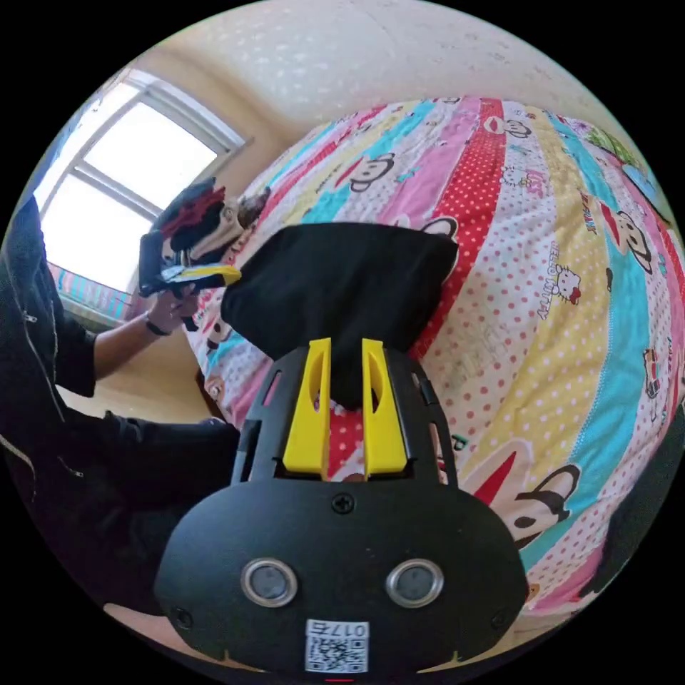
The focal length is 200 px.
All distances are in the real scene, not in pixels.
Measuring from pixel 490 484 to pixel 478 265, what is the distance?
0.742 ft

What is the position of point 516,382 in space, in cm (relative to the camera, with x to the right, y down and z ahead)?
(15.9, 3.1, 14.0)

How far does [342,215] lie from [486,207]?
25.6 cm

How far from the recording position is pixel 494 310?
6.59 inches

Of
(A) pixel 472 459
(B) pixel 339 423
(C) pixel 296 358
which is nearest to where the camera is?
(C) pixel 296 358

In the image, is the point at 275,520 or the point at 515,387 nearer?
the point at 275,520

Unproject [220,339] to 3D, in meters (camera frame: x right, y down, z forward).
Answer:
(-0.250, -0.019, 0.364)

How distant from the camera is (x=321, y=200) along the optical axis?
0.386 meters

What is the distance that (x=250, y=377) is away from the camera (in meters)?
0.282

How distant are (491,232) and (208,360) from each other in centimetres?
51.1

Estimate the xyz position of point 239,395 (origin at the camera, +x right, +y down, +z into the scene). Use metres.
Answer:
(-0.157, 0.071, 0.275)

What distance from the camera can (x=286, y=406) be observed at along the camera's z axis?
77mm

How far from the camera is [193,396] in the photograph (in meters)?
1.308

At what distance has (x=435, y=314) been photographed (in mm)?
199

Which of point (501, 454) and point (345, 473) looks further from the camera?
point (345, 473)

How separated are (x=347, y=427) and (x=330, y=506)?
0.511 feet

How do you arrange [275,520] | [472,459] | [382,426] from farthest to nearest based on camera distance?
[472,459]
[382,426]
[275,520]

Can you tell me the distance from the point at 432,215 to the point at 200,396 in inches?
71.43

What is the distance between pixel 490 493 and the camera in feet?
0.386

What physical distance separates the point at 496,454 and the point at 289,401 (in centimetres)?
17.9

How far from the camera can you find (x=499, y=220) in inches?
7.22

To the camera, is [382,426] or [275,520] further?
[382,426]

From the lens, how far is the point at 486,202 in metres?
0.196
